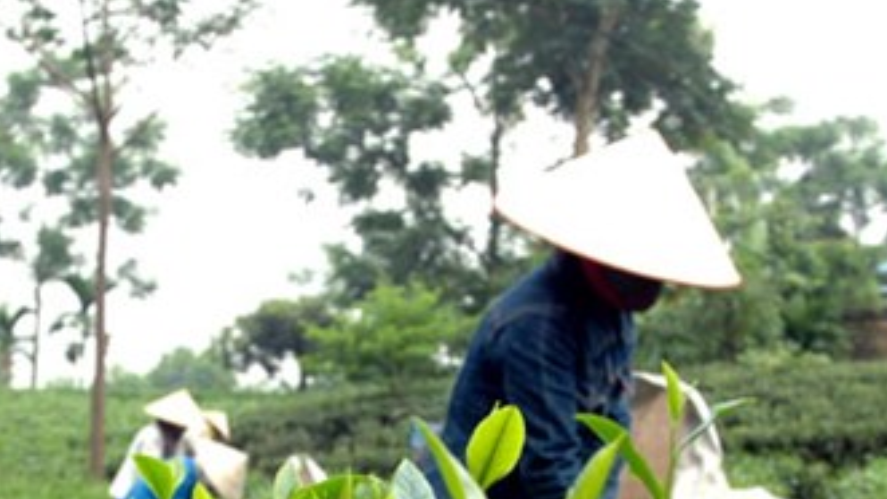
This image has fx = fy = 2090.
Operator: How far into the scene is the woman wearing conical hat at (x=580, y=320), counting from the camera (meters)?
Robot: 3.881 m
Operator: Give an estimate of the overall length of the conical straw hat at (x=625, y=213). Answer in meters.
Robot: 0.428 m
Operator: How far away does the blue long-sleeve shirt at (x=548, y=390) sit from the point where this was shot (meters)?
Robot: 3.810 m
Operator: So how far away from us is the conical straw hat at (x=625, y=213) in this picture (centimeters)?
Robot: 389.3 cm
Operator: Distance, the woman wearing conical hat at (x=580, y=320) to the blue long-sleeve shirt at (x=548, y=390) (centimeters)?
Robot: 16.7 cm
